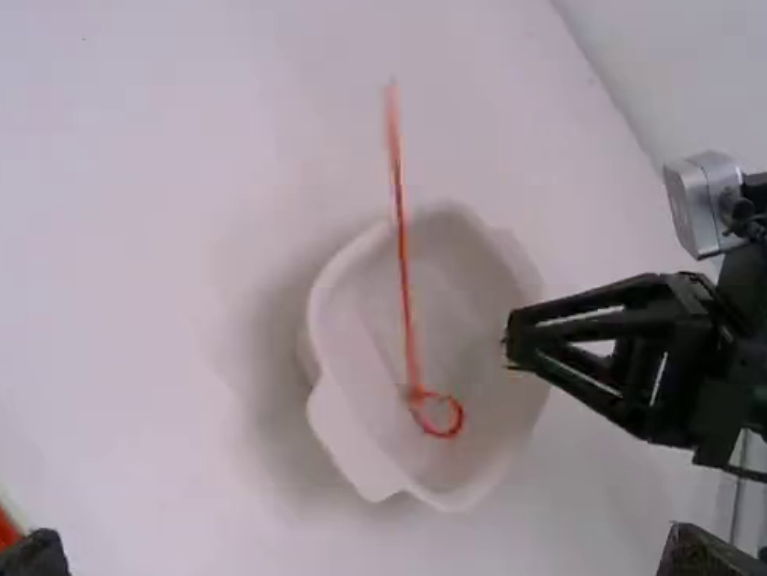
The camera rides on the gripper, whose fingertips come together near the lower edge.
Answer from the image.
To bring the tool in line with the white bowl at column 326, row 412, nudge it left.
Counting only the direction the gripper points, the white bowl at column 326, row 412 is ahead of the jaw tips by 15.5 cm.
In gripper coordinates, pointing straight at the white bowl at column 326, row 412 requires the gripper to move down.
